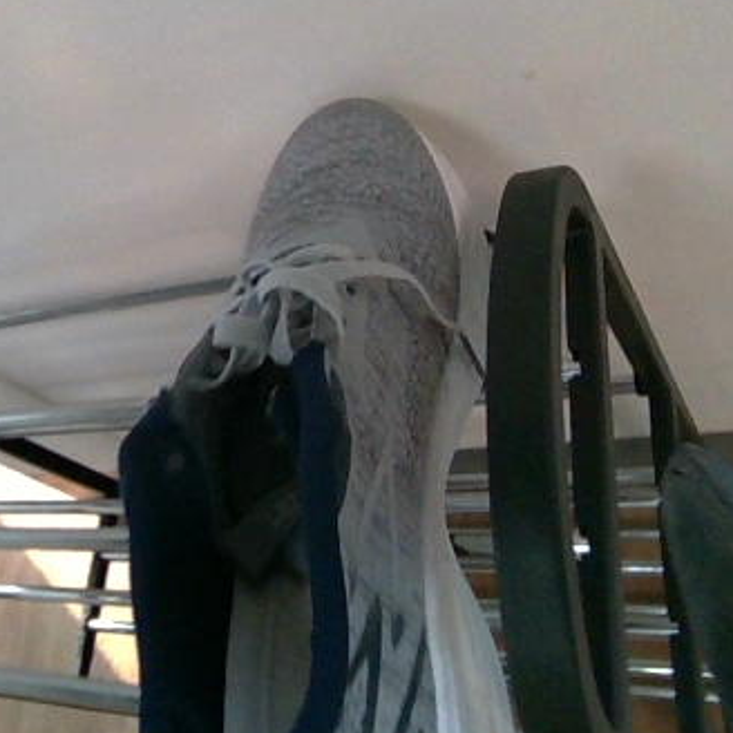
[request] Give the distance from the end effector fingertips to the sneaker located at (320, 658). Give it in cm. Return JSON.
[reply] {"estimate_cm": 11.1}
